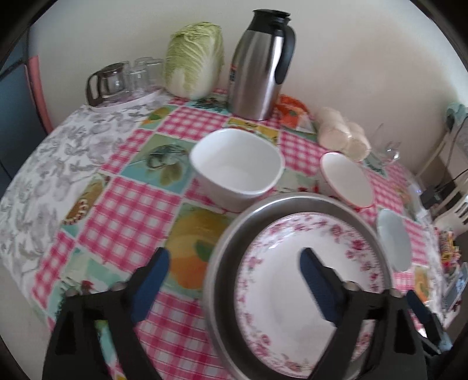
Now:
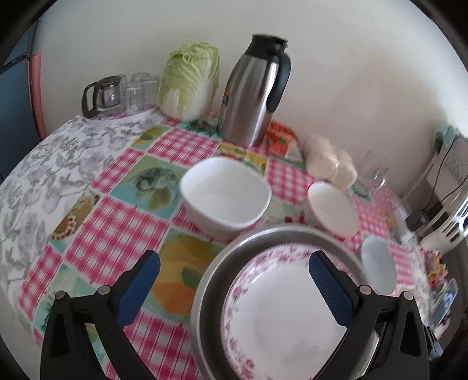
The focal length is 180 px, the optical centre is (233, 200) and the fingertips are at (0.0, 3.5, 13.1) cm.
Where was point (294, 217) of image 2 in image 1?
[308, 187]
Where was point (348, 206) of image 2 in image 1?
[363, 178]
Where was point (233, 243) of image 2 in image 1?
[246, 212]
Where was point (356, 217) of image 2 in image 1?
[371, 189]
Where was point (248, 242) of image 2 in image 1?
[261, 211]
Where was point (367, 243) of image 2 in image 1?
[383, 217]
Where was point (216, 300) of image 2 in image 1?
[229, 271]
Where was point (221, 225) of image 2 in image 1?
[234, 194]
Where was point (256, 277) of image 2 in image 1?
[272, 247]
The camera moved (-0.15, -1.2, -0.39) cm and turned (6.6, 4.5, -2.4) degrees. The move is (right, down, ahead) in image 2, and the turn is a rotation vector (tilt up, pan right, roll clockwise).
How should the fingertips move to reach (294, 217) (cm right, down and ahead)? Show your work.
Match in image 1: (308, 187)
Lens distortion: small
Without the rotation = (308, 187) rotated by (-6.6, -4.5, 2.4) degrees = (292, 211)
Disparity in y = 211 - 217 = -6 px, too small to triangulate
Estimated depth ~ 30.6 cm
Right of the camera ~ 10.8 cm
Down from the camera ~ 2.9 cm
From the fingertips = (right, down, depth) - fingertips = (10.8, 2.9, 30.6) - (0.0, 3.5, 13.1) = (10.8, -0.6, 17.5) cm
Between the fingers? no
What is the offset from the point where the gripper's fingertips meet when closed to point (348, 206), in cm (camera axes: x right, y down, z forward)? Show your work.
Match in image 1: (363, 178)
Lens distortion: too large to triangulate
Estimated depth ~ 27.6 cm
Right of the camera ~ 20.8 cm
Down from the camera ~ 1.0 cm
From the fingertips = (right, down, depth) - fingertips = (20.8, 1.0, 27.6) - (0.0, 3.5, 13.1) = (20.8, -2.5, 14.5) cm
Between the fingers? no
